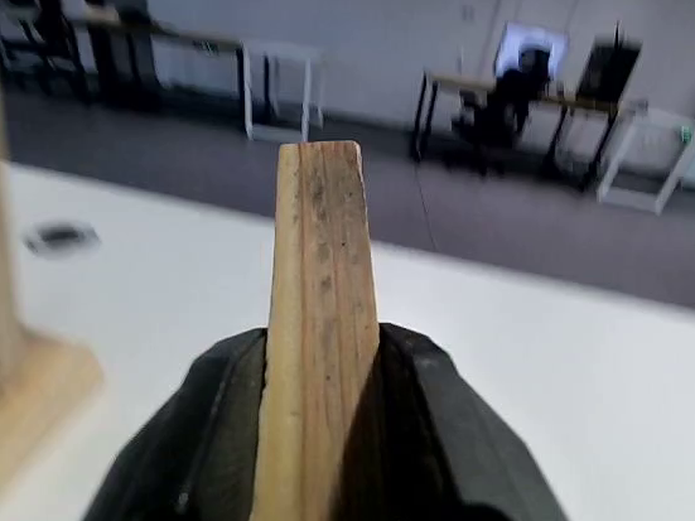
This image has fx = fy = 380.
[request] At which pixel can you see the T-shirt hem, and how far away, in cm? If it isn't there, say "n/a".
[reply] n/a
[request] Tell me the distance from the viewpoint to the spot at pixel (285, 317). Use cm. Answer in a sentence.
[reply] From the lens, the spot at pixel (285, 317) is about 9.0 cm away.
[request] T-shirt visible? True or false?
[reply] false
